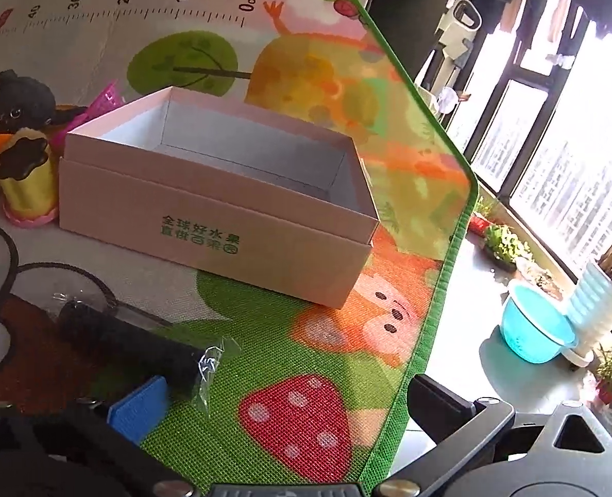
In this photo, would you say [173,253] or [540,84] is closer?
[173,253]

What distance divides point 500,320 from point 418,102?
1.23 m

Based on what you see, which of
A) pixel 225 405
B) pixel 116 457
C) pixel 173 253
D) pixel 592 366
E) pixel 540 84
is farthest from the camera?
pixel 540 84

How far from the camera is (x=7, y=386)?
0.415 ft

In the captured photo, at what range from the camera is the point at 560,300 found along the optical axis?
5.522 feet

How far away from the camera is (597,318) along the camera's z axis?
4.068 ft

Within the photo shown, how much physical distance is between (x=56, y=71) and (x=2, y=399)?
57.1 cm

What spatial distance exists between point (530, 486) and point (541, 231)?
2.74 m

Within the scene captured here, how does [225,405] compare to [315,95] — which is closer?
[225,405]

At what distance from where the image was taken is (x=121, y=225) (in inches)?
8.77

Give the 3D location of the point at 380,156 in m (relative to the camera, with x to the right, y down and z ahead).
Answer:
(0.098, -0.123, 0.493)

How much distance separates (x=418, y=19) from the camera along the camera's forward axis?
98.9 centimetres

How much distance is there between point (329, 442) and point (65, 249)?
0.20 meters

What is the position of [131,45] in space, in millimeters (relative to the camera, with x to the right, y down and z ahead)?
(-260, -321, 489)

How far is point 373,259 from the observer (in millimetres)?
337

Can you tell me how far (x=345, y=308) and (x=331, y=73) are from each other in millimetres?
402

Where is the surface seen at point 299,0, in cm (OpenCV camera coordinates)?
(-0.5, -40.5, 53.2)

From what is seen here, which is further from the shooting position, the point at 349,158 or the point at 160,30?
the point at 160,30

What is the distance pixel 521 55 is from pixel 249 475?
340.9 centimetres

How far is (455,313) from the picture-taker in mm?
1464

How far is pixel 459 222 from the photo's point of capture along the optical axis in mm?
437

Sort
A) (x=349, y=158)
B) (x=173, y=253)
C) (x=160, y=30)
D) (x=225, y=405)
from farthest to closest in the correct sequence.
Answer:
(x=160, y=30) → (x=349, y=158) → (x=173, y=253) → (x=225, y=405)

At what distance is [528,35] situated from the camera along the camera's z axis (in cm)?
202.8
